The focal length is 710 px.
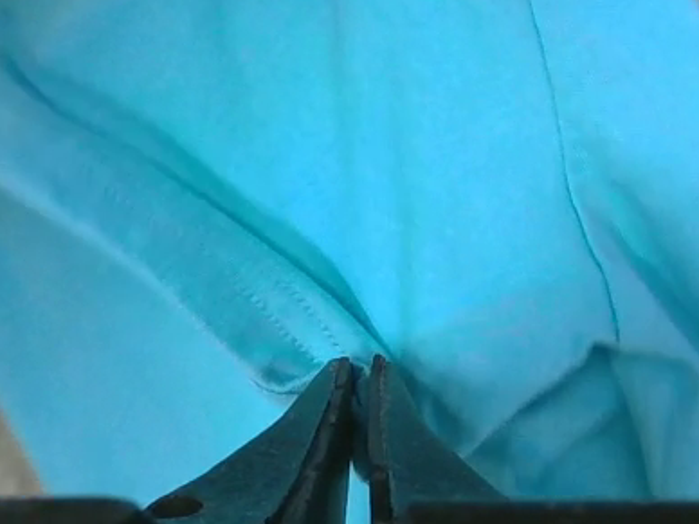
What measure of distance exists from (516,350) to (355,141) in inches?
2.25

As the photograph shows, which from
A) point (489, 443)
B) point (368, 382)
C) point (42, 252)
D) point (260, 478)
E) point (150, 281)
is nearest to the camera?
point (260, 478)

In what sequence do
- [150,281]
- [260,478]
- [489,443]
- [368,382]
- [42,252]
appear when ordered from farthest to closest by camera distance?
1. [42,252]
2. [150,281]
3. [489,443]
4. [368,382]
5. [260,478]

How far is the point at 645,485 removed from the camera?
0.143 metres

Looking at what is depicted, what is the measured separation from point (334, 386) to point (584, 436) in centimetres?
5.8

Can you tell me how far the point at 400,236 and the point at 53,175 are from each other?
9.3 cm

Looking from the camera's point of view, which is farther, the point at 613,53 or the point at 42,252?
the point at 42,252

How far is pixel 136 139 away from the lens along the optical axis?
0.181m

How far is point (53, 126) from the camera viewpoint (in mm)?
186

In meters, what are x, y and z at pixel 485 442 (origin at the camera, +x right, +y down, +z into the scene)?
(0.029, 0.039, 0.149)

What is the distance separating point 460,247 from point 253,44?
0.227 feet

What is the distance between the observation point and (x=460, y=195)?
15.0cm

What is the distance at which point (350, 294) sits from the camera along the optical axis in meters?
0.160

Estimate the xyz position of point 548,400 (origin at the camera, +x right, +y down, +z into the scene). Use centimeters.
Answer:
(4.2, 2.9, 14.6)

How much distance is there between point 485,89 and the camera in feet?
0.491

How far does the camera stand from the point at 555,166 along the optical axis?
0.146 m

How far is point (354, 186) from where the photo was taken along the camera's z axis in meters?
0.159

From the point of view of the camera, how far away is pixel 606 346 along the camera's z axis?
0.463 feet

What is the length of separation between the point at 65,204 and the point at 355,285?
0.079 meters

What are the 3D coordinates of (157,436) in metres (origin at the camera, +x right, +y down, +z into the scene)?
(-0.050, 0.046, 0.188)

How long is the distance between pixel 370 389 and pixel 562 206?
2.28 inches

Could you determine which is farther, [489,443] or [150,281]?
[150,281]
